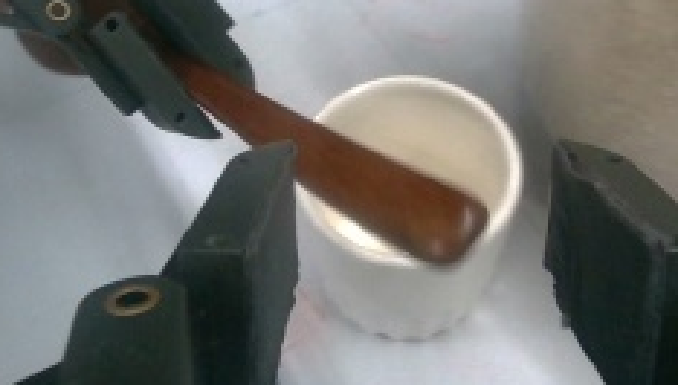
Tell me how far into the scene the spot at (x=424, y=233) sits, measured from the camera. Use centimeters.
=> About 11.5 cm.
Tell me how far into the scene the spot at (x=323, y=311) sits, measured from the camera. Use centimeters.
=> About 22.7 cm.
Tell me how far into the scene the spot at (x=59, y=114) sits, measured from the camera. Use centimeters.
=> About 28.2 cm.
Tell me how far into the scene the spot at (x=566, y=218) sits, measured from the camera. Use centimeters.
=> About 9.3 cm.
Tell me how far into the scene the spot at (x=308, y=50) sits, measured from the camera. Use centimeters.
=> About 29.1 cm.
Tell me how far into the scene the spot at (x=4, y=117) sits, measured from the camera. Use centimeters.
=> About 28.3 cm.
